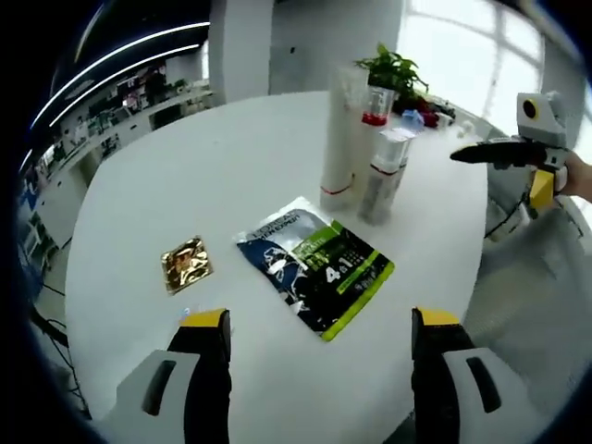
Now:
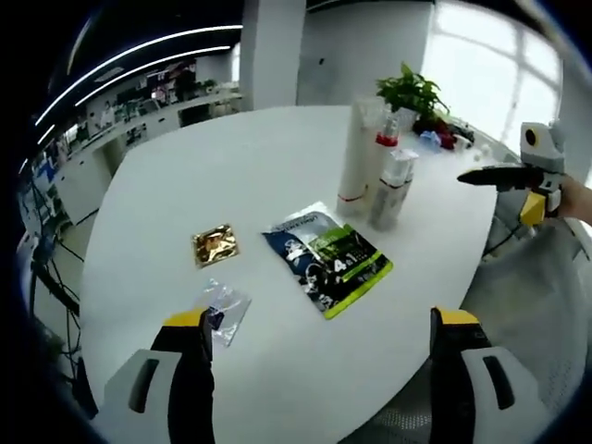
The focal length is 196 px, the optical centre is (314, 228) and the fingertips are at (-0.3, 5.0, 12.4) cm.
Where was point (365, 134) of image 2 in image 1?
[349, 114]
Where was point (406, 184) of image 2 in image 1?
[401, 169]
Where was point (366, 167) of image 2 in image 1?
[352, 153]
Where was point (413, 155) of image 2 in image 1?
[408, 135]
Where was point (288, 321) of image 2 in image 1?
[276, 350]
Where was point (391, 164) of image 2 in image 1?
[384, 147]
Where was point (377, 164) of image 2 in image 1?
[366, 147]
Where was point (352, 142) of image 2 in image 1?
[336, 123]
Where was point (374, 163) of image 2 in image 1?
[361, 147]
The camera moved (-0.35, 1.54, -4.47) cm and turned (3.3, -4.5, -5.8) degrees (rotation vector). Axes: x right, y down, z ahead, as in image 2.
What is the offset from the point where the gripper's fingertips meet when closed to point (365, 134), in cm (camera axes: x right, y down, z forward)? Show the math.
Match in image 1: (349, 114)
Lens distortion: too large to triangulate
Estimated depth ≈ 22.3 cm
Right of the camera ≈ 6.5 cm
Down from the camera ≈ -11.9 cm
Offset = (right, down, depth) - fingertips = (6.5, -11.9, 22.3) - (-0.3, 5.0, 12.4) = (6.8, -16.9, 9.9) cm
Between the fingers? no
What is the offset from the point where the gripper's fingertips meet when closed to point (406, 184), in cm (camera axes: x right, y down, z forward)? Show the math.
Match in image 1: (401, 169)
Lens distortion: too large to triangulate
Estimated depth ≈ 25.7 cm
Right of the camera ≈ 13.3 cm
Down from the camera ≈ -6.3 cm
Offset = (right, down, depth) - fingertips = (13.3, -6.3, 25.7) - (-0.3, 5.0, 12.4) = (13.6, -11.3, 13.3) cm
Between the fingers? no
